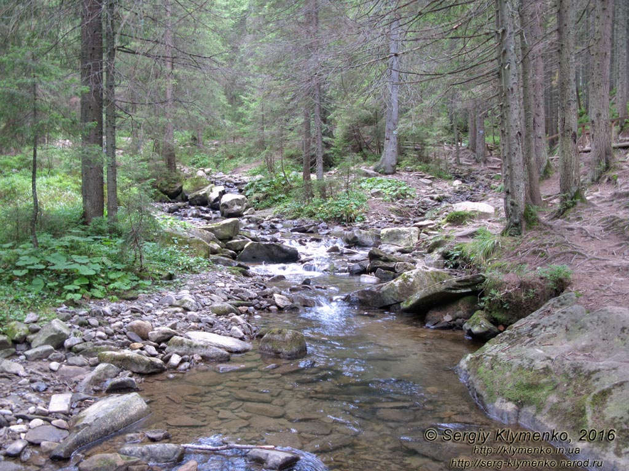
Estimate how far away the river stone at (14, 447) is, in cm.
354.7
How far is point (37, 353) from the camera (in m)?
5.074
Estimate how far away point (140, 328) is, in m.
6.020
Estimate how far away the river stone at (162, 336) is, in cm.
600.0
